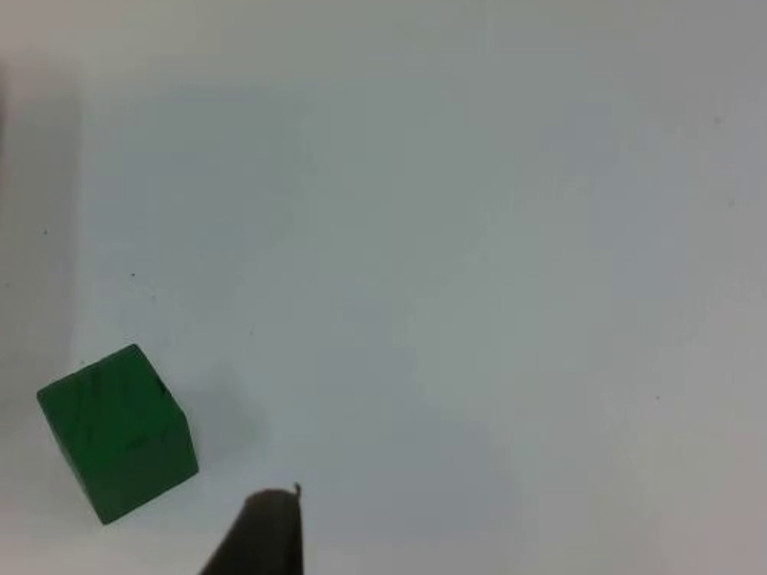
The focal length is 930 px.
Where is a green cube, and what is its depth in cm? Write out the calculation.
Location: (120, 427)
Edge pixels: (86, 367), (157, 494)
Size in pixels = √((157 - 86)² + (494 - 367)²) = 145 px
Real size ≈ 6.6 cm
Depth = focal length · real size / size in pixels = 930 · 6.6 / 145 = 42.3 cm
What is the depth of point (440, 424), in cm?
45.5
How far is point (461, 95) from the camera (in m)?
0.615
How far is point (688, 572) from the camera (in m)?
0.407
